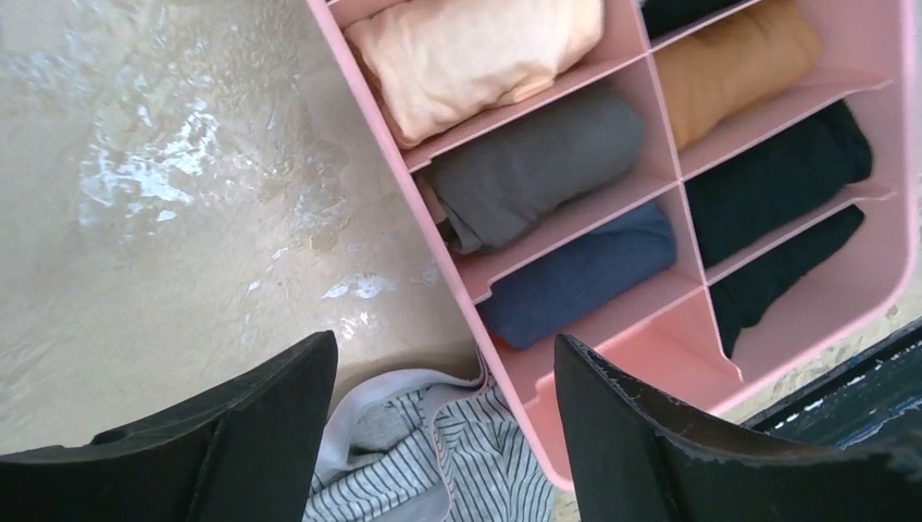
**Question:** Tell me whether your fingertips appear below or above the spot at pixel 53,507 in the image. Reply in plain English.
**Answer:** The fingertips appear above the spot at pixel 53,507 in the image.

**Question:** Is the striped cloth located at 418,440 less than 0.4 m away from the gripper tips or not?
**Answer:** Yes

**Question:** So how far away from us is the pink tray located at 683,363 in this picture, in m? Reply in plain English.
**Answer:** In camera coordinates, the pink tray located at 683,363 has a depth of 0.273 m.

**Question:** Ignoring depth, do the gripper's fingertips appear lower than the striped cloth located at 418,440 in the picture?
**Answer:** No.

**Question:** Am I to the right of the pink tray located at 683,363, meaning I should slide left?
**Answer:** No

